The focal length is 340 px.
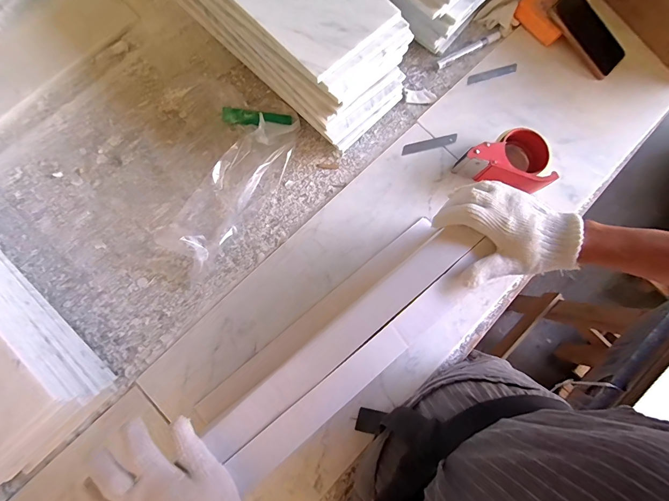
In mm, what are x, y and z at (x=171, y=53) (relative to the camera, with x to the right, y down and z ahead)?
(-298, -359, 621)

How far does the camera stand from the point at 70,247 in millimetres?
545

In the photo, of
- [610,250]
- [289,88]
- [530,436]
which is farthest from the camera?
[289,88]

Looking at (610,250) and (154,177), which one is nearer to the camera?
(610,250)

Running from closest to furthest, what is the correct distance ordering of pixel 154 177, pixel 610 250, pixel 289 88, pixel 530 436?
1. pixel 530 436
2. pixel 610 250
3. pixel 289 88
4. pixel 154 177

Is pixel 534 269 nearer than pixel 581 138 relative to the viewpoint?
Yes

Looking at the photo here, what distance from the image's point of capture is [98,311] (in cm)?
52.7

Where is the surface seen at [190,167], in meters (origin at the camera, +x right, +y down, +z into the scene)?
(-0.244, -0.141, 0.575)

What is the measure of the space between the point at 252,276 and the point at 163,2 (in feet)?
1.792

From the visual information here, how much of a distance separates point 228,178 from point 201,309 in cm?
21.6

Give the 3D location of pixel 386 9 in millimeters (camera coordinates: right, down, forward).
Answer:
(69, -322, 454)

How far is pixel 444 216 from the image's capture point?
0.390 meters

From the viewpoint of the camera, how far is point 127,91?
0.603 m

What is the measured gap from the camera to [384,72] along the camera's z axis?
498 mm

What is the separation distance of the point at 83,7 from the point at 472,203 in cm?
77.9

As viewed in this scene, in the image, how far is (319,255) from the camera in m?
0.552

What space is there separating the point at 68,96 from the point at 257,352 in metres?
0.561

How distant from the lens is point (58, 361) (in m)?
0.437

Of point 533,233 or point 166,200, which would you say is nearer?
point 533,233

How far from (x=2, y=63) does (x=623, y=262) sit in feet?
3.175

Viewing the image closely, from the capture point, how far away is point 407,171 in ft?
1.899

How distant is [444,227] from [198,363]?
1.294 ft

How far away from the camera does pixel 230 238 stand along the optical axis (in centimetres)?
54.9
